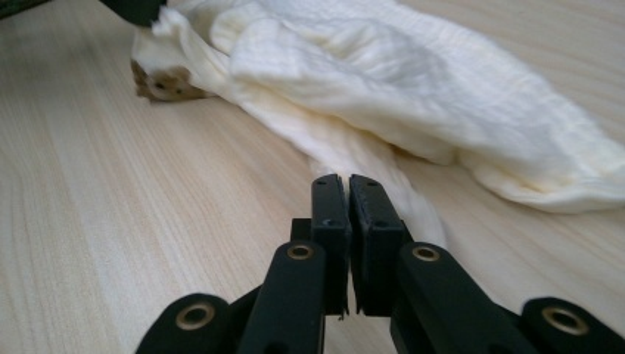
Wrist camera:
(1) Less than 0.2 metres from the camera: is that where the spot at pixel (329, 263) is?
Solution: yes
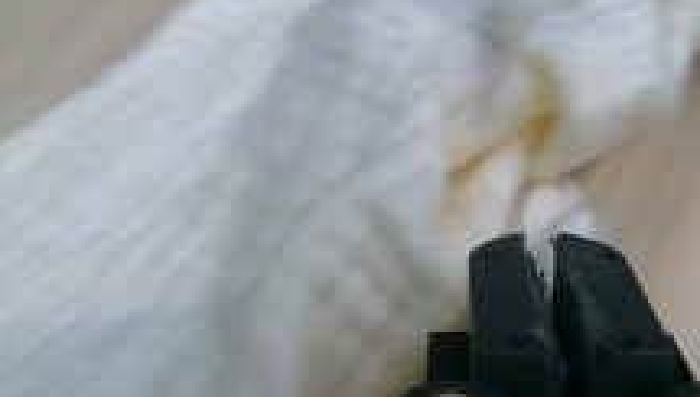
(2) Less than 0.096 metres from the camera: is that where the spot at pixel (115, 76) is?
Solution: no
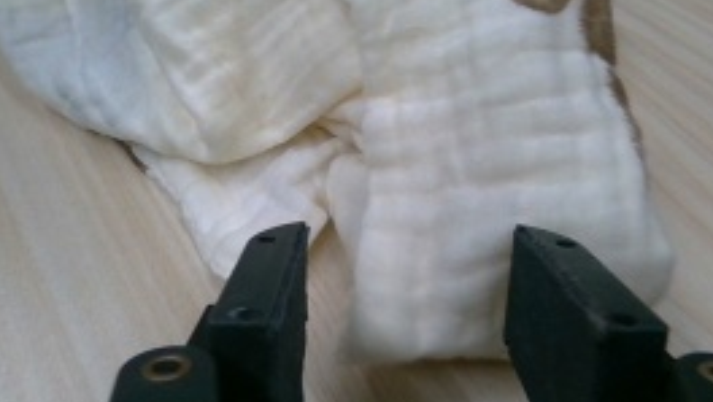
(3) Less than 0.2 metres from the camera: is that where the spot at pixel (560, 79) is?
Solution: yes
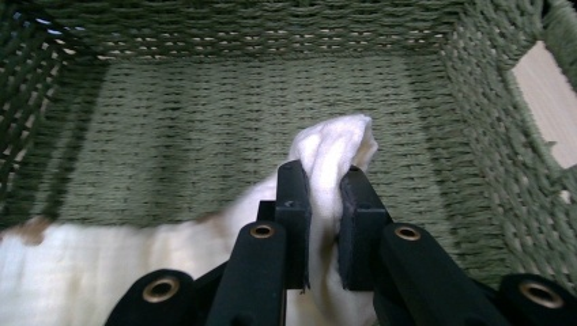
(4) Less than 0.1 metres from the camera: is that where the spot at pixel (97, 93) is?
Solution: no
